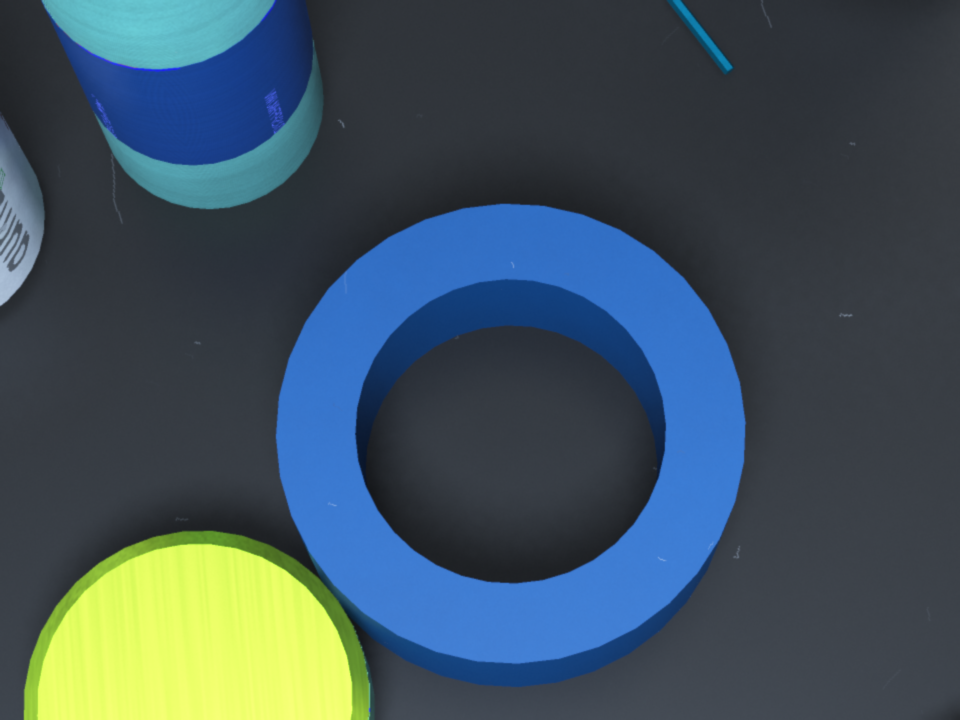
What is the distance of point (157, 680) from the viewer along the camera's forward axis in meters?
0.715

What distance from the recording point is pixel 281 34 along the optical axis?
2.267 feet

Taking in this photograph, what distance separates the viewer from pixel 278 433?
71.6 cm

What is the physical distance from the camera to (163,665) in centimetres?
71.6

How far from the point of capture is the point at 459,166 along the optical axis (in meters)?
0.780

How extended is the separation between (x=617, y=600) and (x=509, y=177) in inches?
5.22

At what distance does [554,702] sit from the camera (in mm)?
748

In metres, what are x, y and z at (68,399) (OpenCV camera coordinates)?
(-0.108, 0.010, 0.768)

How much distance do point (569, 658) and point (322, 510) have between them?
70 mm

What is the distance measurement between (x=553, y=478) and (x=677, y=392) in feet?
0.190

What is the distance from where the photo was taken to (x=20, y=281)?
766 millimetres

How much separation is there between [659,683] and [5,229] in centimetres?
20.2

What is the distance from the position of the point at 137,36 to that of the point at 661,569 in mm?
181

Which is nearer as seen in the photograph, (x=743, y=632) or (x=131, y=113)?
(x=131, y=113)

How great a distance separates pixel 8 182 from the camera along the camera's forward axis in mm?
721

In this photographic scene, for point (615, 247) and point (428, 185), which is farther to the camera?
point (428, 185)

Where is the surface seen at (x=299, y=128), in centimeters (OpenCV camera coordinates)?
(-4.7, -6.0, 75.8)

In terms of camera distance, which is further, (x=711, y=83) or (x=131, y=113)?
(x=711, y=83)

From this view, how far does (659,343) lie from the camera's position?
71.9 centimetres

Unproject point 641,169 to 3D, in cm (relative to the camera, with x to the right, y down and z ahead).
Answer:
(4.3, -5.1, 78.0)

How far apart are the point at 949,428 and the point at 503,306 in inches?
4.77
